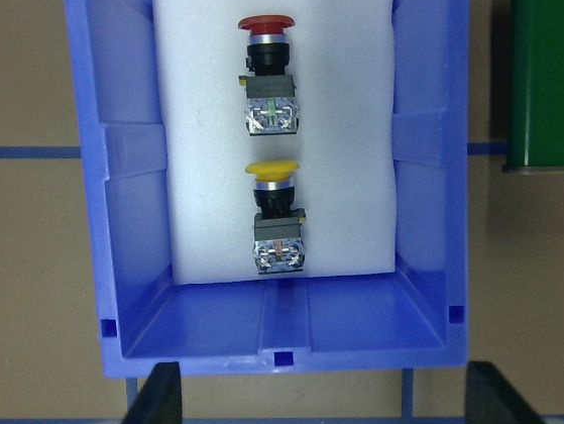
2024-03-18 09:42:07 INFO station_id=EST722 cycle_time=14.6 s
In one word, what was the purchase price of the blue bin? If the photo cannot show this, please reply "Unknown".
Unknown
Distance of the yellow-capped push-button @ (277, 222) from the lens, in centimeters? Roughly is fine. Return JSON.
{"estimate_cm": 32}
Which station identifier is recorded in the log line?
The recorded station identifier is EST722.
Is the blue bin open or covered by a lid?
Open, without a lid
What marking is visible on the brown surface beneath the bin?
Straight blue lines
